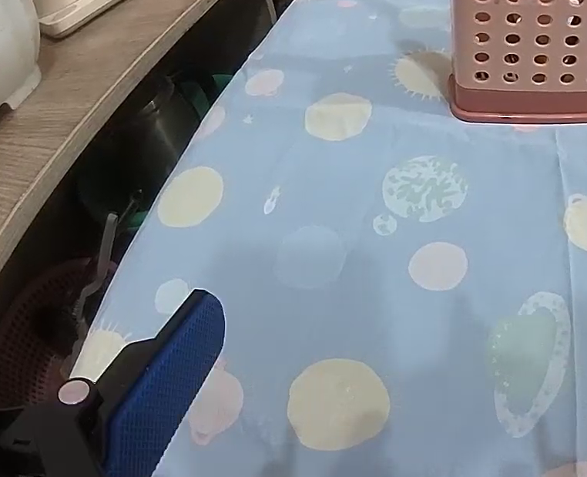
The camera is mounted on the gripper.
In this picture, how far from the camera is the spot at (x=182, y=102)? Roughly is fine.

65 centimeters

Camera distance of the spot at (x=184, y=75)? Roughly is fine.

66 centimeters

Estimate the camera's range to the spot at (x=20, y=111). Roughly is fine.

41 centimeters

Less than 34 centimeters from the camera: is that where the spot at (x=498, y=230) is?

yes

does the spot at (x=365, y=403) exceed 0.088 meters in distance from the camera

yes

